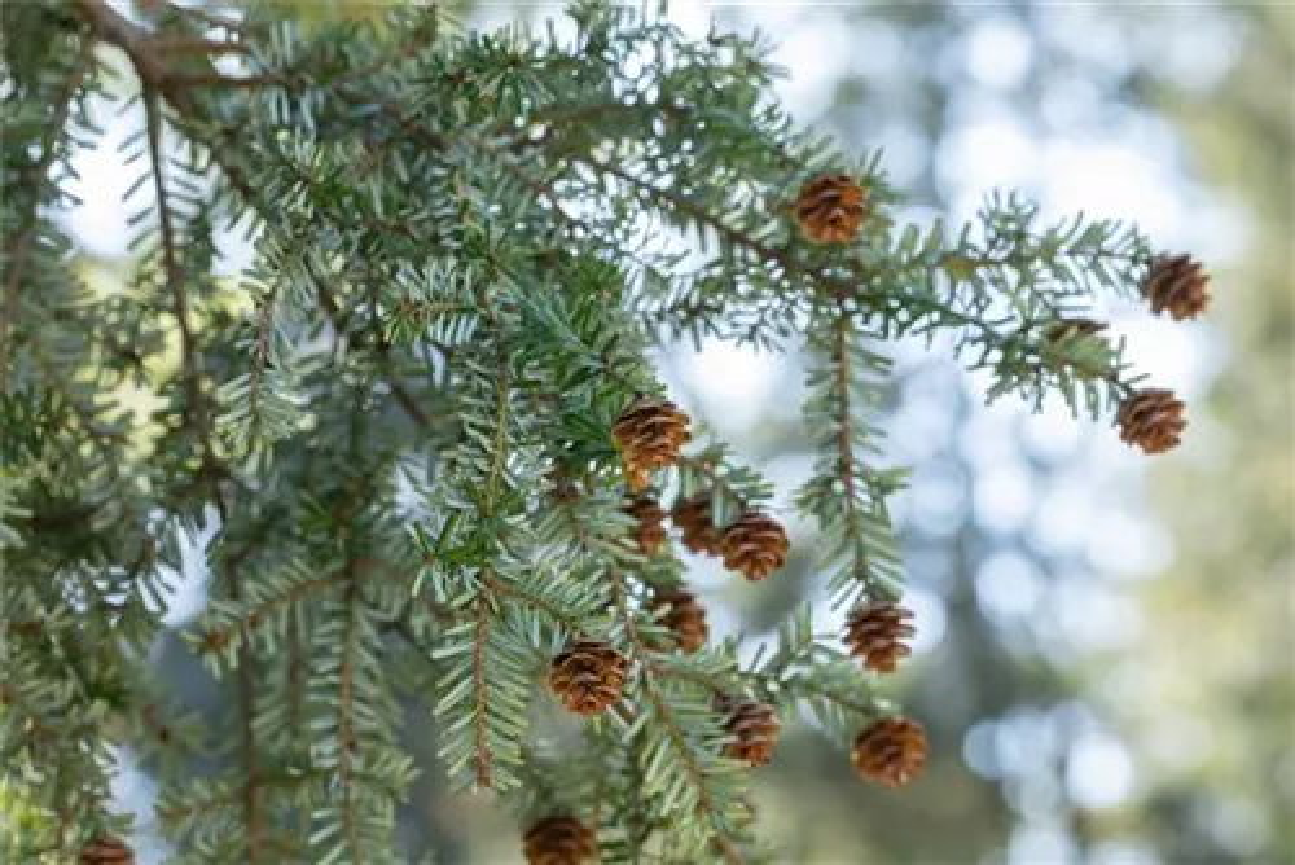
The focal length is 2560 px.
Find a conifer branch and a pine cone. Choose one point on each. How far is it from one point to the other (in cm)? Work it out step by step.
Conifer branch: pixel (483, 692), depth ≈ 61.1 cm
Pine cone: pixel (648, 438), depth ≈ 59.5 cm
Difference across the image ≈ 7.2 cm
Depth difference = 61.1 - 59.5 = 1.6 cm
Straight-line distance = √(difference across the image² + depth difference²) = √(7.2² + 1.6²) = 7.4 cm
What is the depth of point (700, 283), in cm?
74.1
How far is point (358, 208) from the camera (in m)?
0.683
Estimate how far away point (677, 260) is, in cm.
74.5
